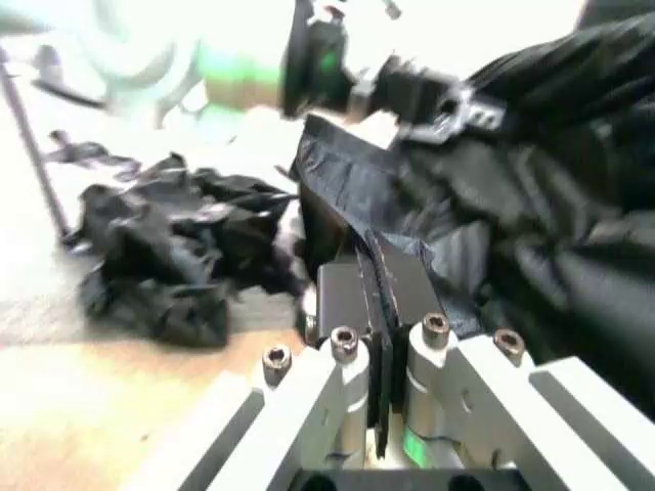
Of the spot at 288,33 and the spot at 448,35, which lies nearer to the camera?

The spot at 288,33 is closer.

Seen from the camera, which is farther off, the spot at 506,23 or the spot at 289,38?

the spot at 506,23

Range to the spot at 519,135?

Maybe 243 mm.

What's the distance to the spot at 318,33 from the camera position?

Maybe 214 mm.

